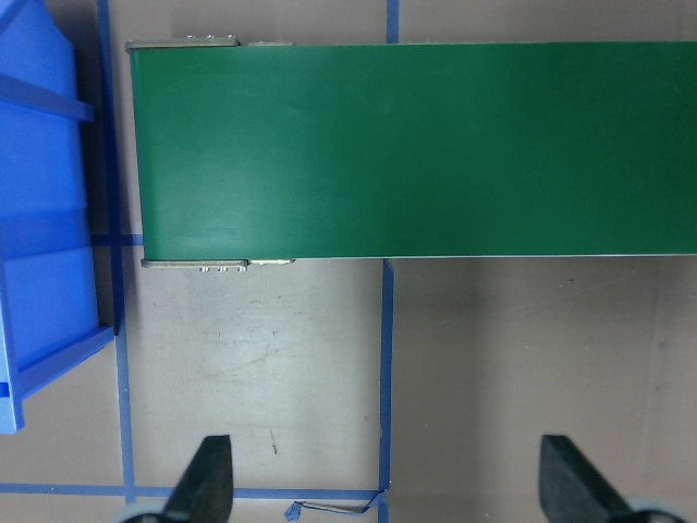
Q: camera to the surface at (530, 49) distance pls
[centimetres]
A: 35.5 centimetres.
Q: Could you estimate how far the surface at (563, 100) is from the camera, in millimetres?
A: 361 millimetres.
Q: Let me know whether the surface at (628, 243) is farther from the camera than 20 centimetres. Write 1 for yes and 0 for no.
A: 1
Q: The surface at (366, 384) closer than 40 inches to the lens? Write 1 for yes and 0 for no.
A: 1
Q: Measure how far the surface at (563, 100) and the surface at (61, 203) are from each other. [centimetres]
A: 38.8 centimetres.
